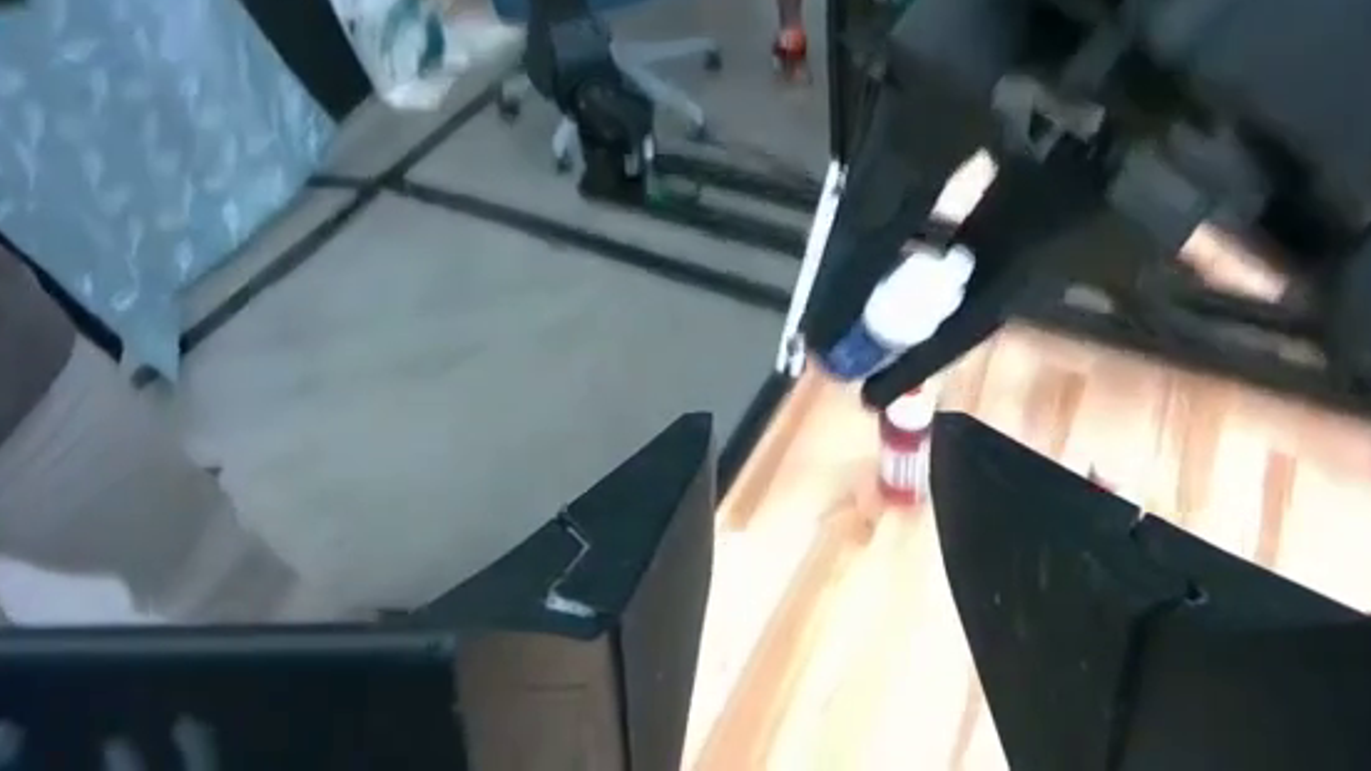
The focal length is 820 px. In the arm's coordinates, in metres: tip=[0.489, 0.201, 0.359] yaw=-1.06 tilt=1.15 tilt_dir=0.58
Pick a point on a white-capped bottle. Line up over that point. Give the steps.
White-capped bottle: at (919, 294)
Where the gripper would land: below the picture
Offset right in the picture ~ 0.019 m
Offset up in the picture ~ 0.065 m
Picture right, in the arm's axes = (cos(yaw), sin(yaw)) = (cos(-1.06), sin(-1.06)) = (0.489, -0.872)
Picture up, in the arm's axes = (-sin(yaw), cos(yaw)) = (0.872, 0.489)
Move = offset right * picture right + offset up * picture up = 0.019 * (0.489, -0.872) + 0.065 * (0.872, 0.489) = (0.066, 0.015) m
Target = tip + move = (0.489, 0.201) + (0.066, 0.015) = (0.555, 0.216) m
Length of the move = sqrt(0.066**2 + 0.015**2) = 0.068 m
Lined up to begin with (within 0.02 m)? 0.068 >= 0.02, so no
